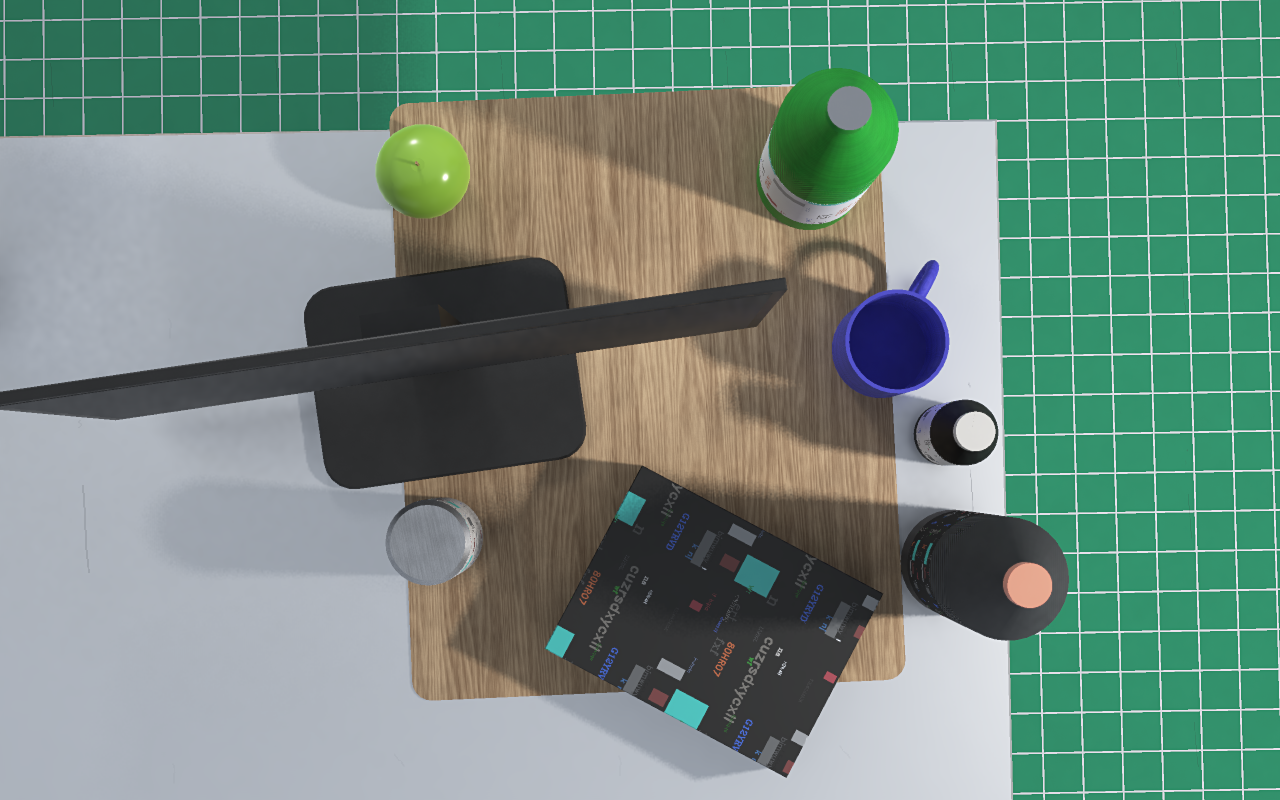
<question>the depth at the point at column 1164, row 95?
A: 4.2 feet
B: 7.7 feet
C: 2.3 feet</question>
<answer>B</answer>
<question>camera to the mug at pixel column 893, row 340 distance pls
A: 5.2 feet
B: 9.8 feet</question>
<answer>A</answer>
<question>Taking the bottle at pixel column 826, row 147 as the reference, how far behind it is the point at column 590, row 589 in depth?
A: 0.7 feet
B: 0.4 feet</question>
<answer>A</answer>
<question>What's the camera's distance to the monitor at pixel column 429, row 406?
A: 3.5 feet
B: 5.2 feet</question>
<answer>B</answer>
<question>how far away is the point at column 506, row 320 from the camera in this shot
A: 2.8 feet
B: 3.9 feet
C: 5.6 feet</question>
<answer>B</answer>
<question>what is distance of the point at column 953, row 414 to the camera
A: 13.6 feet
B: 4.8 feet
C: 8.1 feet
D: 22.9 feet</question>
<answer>B</answer>
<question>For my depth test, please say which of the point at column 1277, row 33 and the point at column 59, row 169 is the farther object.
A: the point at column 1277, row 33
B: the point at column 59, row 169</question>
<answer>A</answer>
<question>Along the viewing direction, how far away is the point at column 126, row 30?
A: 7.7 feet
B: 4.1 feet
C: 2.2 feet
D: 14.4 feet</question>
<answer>A</answer>
